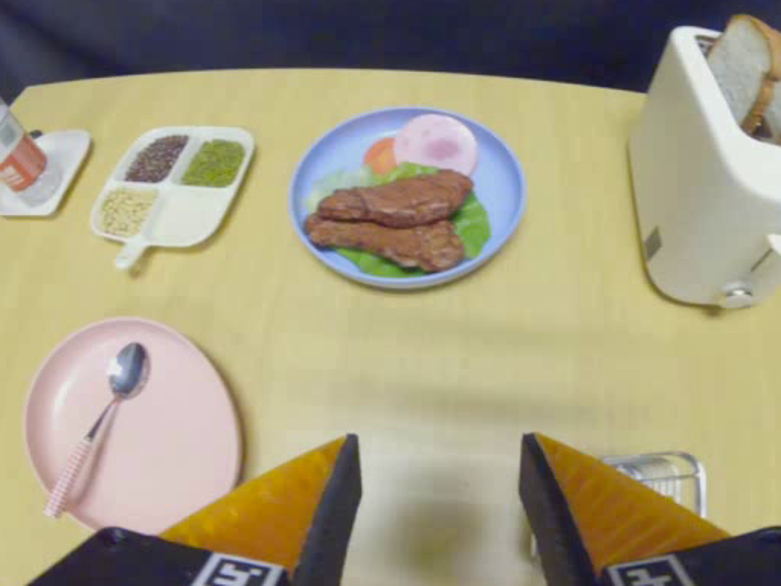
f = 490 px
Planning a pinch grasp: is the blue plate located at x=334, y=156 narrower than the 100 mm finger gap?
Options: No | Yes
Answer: No
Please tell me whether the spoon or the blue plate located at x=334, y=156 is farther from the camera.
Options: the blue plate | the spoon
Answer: the blue plate
